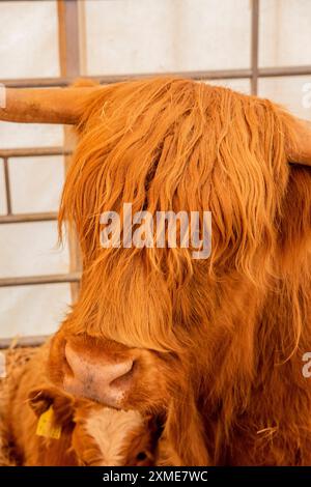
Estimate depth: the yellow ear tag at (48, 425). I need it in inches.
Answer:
~84.9 in
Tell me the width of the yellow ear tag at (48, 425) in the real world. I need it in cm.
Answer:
~5.4 cm
